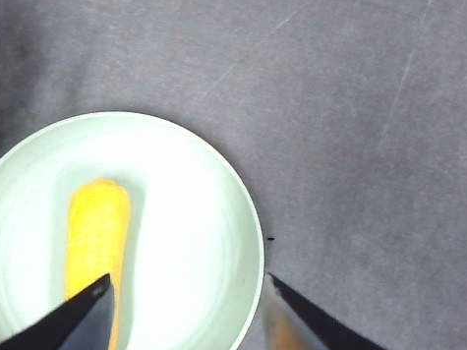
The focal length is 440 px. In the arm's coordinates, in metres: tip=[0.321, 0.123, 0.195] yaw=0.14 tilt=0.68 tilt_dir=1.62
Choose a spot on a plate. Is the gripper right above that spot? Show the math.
Plate: at (203, 209)
Going straight down, the gripper lands at: (167, 316)
Offset right in the image ≈ 0.025 m
Offset up in the image ≈ 0.075 m
Image right, in the arm's axes = (cos(yaw), sin(yaw)) = (cos(0.14), sin(0.14)) = (0.990, 0.140)
Image up, in the arm's axes = (-sin(yaw), cos(yaw)) = (-0.140, 0.990)
Move = offset right × image right + offset up × image up = 0.025 × (0.990, 0.140) + 0.075 × (-0.140, 0.990) = (0.014, 0.078) m
Target = tip + move = (0.321, 0.123) + (0.014, 0.078) = (0.335, 0.201) m
Length of the move = √(0.014² + 0.078²) = 0.079 m
Lined up (within 0.02 m)? 0.079 ≥ 0.02, so no
